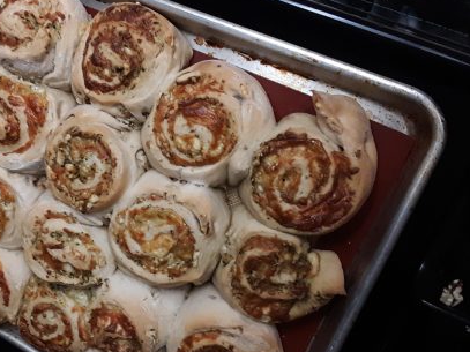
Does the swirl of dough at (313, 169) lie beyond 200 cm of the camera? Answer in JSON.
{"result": false}
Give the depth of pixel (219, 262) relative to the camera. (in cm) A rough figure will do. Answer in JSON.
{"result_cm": 91}
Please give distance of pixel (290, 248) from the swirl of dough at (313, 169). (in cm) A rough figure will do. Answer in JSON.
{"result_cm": 7}
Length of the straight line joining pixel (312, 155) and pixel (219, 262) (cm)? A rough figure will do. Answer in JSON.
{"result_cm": 13}
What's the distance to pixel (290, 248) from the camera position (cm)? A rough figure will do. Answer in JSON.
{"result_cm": 87}
